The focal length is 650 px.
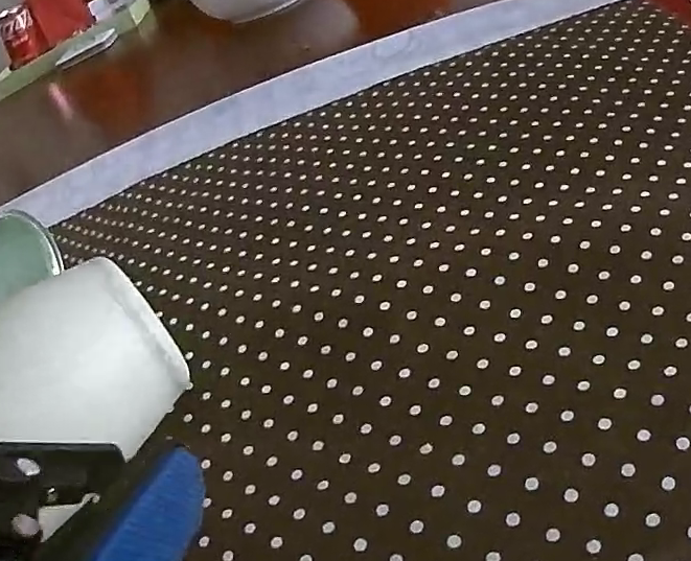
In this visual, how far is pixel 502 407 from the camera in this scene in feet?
0.637

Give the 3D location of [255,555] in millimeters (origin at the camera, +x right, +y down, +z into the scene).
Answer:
(-31, 85, 188)

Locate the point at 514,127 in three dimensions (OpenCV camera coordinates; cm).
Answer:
(8.4, -7.7, 30.9)

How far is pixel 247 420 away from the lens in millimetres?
232

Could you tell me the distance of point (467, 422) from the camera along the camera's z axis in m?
0.196

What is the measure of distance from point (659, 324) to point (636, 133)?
11.9 cm

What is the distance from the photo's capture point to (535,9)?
0.413m

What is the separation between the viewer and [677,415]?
16.7cm

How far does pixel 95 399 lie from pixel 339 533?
0.093 m

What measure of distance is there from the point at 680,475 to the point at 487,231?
0.132 m

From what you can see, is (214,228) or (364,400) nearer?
(364,400)

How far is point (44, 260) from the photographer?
13.37 inches

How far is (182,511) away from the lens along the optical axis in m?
0.106

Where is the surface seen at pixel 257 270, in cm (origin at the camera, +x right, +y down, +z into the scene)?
(-4.1, -0.5, 29.6)

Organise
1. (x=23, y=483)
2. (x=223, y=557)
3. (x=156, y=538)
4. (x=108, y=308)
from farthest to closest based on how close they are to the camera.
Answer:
(x=108, y=308), (x=223, y=557), (x=23, y=483), (x=156, y=538)

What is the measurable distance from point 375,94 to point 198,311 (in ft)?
0.606

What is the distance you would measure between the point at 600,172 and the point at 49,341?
0.229m

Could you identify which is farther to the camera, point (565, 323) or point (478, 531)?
point (565, 323)

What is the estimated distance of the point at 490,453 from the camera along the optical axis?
18.4 cm

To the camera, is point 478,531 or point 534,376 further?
point 534,376

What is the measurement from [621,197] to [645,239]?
0.091 feet

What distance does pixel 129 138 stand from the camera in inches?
20.46

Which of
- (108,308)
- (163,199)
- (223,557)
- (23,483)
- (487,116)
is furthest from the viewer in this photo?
(163,199)
